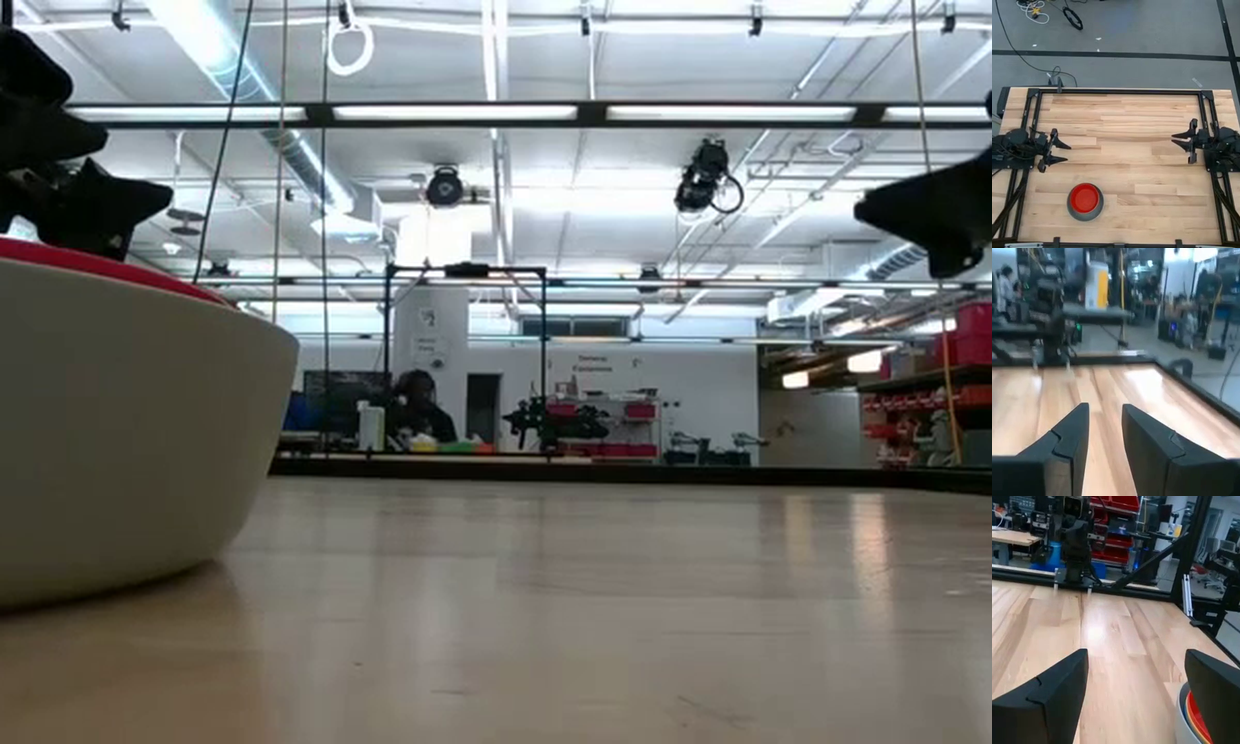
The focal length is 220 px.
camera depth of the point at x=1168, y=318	4.43 m.
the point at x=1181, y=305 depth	4.30 m.
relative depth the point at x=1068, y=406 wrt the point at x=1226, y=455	0.10 m.
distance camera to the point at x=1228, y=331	4.31 m.
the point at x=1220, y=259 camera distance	3.96 m.
